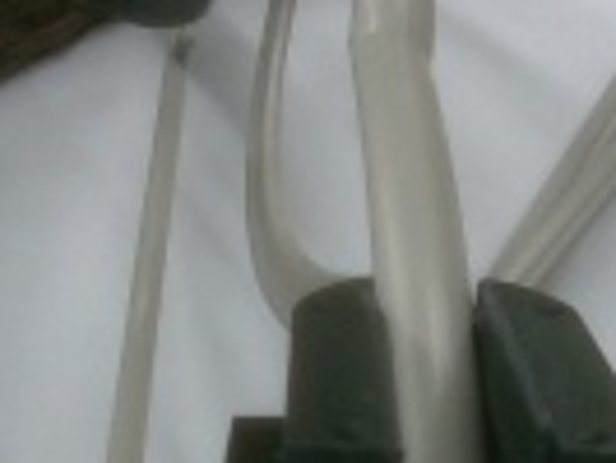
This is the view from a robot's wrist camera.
Query: Which of the surface at [229, 307] or the surface at [294, 113] is the shorter distance from the camera?
Result: The surface at [229, 307].
Query: Depth to the surface at [94, 127], please. Roughly is fine.
Result: 35 cm.
Query: Looking at this photo, is the surface at [590, 113] or the surface at [340, 442] farther from where the picture was taken?
Result: The surface at [590, 113].
Query: In this photo, does the surface at [479, 108] lie less than 50 cm from the point the shot was taken from? (Y/N)
Result: Y.
